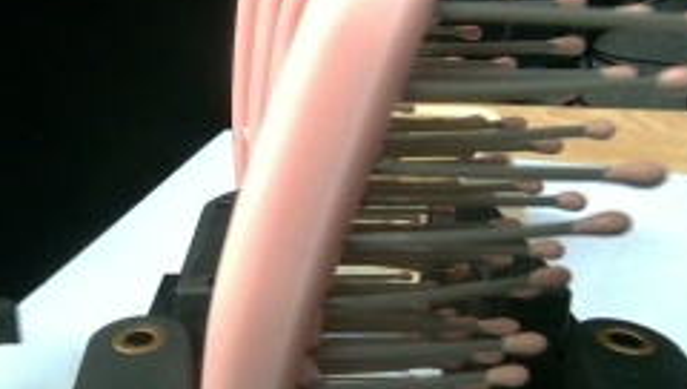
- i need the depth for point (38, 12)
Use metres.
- 1.067 metres.
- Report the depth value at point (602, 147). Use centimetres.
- 45.7 centimetres.
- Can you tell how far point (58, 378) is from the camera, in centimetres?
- 42.3 centimetres.
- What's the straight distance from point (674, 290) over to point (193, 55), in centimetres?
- 121.8 centimetres.
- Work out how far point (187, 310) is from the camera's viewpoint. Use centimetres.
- 7.5 centimetres.
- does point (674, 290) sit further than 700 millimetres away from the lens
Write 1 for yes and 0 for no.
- 0
